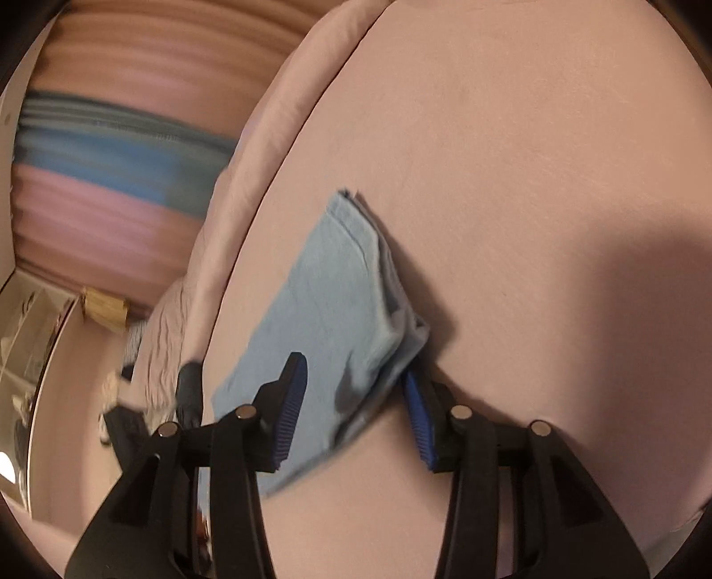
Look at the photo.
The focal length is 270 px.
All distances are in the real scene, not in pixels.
direct distance point column 293, row 144–point column 146, row 292: 151.5 centimetres.
point column 146, row 292 minus point column 207, row 97 depth: 49.9 centimetres.
depth reading for point column 191, row 322: 72.0 centimetres.
point-to-point distance point column 237, row 207–point column 545, row 284: 59.8 centimetres.
depth reading for point column 269, row 442: 7.2 centimetres.
point column 545, row 284 or point column 293, row 144 nearer camera: Point column 545, row 284.
point column 237, row 207 depth estimate: 54.6 centimetres.
